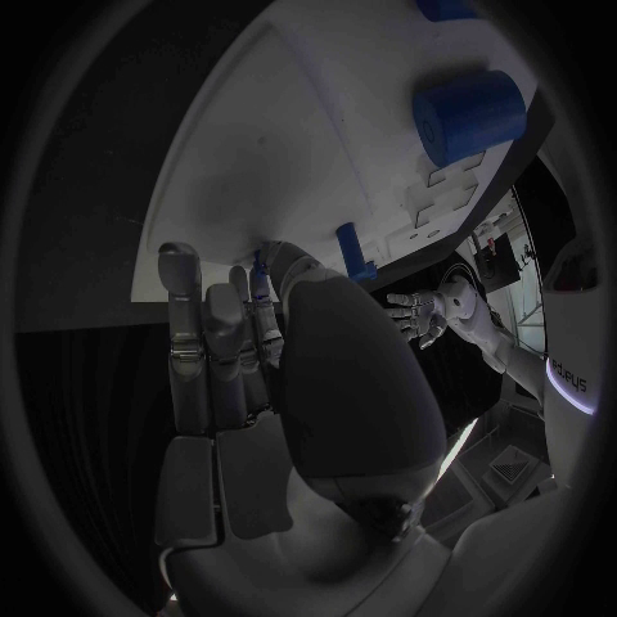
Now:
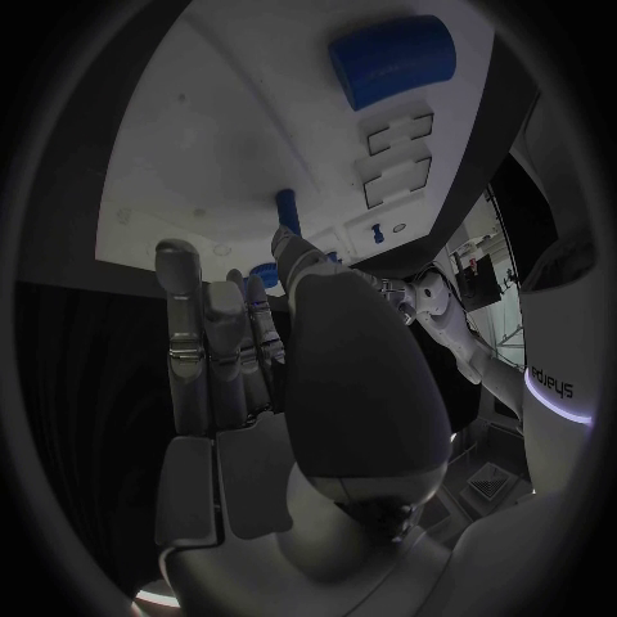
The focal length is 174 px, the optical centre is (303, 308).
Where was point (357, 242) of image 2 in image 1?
[394, 249]
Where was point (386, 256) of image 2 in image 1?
[414, 256]
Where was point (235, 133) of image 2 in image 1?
[311, 173]
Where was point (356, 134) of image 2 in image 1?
[415, 165]
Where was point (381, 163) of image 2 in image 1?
[434, 191]
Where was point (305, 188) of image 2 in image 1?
[362, 216]
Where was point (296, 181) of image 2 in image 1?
[356, 212]
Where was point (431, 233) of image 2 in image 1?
[458, 231]
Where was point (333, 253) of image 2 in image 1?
[371, 262]
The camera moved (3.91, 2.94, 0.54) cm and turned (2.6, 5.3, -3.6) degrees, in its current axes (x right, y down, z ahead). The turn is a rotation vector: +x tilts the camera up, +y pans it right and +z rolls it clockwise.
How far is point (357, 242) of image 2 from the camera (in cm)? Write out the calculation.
Match in image 1: (394, 249)
Lens distortion: too large to triangulate
Estimated depth ≈ 26.7 cm
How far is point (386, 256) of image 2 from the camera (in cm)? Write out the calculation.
Match in image 1: (414, 256)
Lens distortion: too large to triangulate
Estimated depth ≈ 36.3 cm
